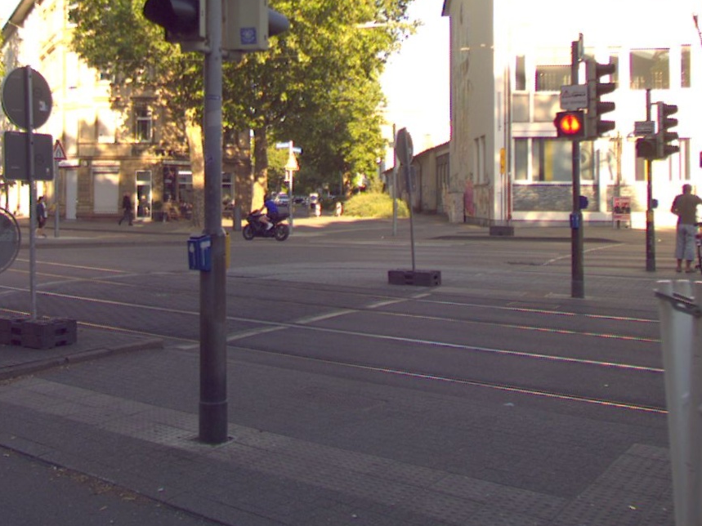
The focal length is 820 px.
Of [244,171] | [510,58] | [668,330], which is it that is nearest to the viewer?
[668,330]

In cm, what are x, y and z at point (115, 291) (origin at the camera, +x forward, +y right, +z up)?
(1303, -385, -47)

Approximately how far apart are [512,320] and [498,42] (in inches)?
1061

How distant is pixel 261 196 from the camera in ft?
150

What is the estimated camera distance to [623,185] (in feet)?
118

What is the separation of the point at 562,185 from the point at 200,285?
81.3 feet

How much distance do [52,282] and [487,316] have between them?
7874 millimetres

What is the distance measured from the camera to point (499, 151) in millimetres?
30384

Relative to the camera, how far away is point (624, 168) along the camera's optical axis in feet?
118

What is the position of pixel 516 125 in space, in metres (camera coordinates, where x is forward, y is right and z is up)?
(35.42, 6.84, 5.66)

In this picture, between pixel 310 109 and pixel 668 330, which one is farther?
pixel 310 109

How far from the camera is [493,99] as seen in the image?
1391 inches

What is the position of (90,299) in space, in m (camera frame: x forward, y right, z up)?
(11.84, -3.88, -0.54)

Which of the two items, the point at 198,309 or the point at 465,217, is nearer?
the point at 198,309

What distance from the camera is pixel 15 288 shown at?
13022 mm

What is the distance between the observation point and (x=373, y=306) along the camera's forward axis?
11611 millimetres

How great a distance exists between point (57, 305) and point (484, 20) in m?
30.1

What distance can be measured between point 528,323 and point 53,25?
46.6 metres

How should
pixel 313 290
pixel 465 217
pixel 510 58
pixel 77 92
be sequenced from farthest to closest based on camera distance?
pixel 77 92, pixel 465 217, pixel 510 58, pixel 313 290

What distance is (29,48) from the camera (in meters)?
56.5

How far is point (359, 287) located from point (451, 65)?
35634 millimetres

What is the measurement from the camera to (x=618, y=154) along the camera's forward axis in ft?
119

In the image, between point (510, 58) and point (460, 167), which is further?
point (460, 167)
